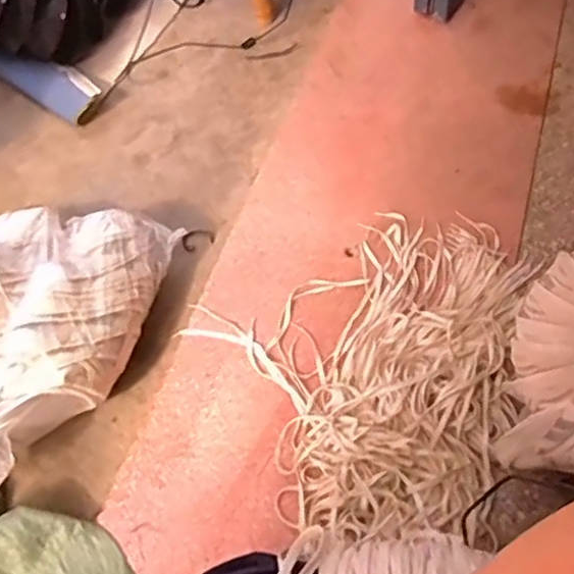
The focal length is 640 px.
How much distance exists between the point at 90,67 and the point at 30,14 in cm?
15.7

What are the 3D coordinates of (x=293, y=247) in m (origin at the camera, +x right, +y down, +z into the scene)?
(0.012, -0.071, 1.124)

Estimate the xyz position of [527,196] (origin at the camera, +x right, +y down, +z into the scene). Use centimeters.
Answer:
(43.7, -16.4, 111.9)

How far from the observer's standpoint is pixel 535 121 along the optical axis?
118.0cm

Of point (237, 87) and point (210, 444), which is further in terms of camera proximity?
point (237, 87)

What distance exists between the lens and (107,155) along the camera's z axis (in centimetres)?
128.4

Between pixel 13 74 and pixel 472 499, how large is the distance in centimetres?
124.5

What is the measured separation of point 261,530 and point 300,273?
398 millimetres

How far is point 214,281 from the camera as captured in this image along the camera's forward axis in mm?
1114

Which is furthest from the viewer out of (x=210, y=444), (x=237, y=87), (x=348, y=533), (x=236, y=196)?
(x=237, y=87)

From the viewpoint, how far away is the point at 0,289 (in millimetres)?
997

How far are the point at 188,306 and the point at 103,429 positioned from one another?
0.23m

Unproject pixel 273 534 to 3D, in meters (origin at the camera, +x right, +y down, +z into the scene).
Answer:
(-0.015, 0.338, 0.928)

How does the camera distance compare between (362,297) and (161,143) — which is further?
(161,143)

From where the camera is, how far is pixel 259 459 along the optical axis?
0.97 meters

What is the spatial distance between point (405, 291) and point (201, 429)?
1.266 ft

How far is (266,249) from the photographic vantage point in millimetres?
1132

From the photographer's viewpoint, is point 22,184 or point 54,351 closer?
point 54,351

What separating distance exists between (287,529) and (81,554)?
28.1 cm

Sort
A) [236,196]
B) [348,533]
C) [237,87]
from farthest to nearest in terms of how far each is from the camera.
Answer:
[237,87], [236,196], [348,533]

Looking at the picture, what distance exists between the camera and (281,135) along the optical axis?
48.48 inches

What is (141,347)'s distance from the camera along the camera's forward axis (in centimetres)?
107.5

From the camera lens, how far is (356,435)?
915mm
